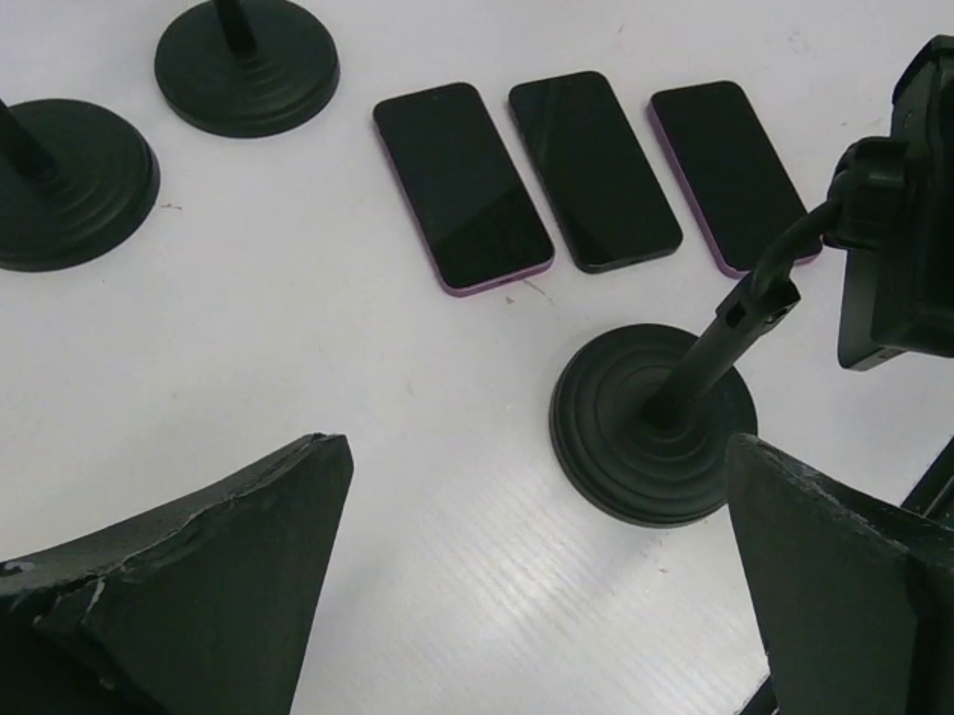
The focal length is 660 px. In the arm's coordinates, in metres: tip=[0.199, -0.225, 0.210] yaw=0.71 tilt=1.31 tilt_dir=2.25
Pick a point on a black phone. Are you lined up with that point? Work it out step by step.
Black phone: at (724, 157)
Spot straight below the gripper: (490, 570)
Gap right in the picture ~ 0.144 m
Gap up in the picture ~ 0.263 m
Picture right, in the arm's axes = (cos(yaw), sin(yaw)) = (cos(0.71), sin(0.71)) = (0.758, 0.652)
Picture up, in the arm's axes = (-sin(yaw), cos(yaw)) = (-0.652, 0.758)
Move = gap right * picture right + gap up * picture up = 0.144 * (0.758, 0.652) + 0.263 * (-0.652, 0.758) = (-0.062, 0.293) m
Goal = tip + move = (0.199, -0.225) + (-0.062, 0.293) = (0.137, 0.068) m
Distance to move = sqrt((-0.062)**2 + 0.293**2) = 0.299 m
Lined up (within 0.02 m)? 0.299 >= 0.02, so no
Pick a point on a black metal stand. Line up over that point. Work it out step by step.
Black metal stand: at (248, 59)
Spot straight below the gripper: (490, 570)
Gap right in the picture ~ -0.166 m
Gap up in the picture ~ 0.304 m
Picture right, in the arm's axes = (cos(yaw), sin(yaw)) = (cos(0.71), sin(0.71)) = (0.758, 0.652)
Picture up, in the arm's axes = (-sin(yaw), cos(yaw)) = (-0.652, 0.758)
Move = gap right * picture right + gap up * picture up = -0.166 * (0.758, 0.652) + 0.304 * (-0.652, 0.758) = (-0.324, 0.122) m
Goal = tip + move = (0.199, -0.225) + (-0.324, 0.122) = (-0.125, -0.103) m
Distance to move = sqrt((-0.324)**2 + 0.122**2) = 0.346 m
Lined up to begin with (within 0.02 m)? 0.346 >= 0.02, so no
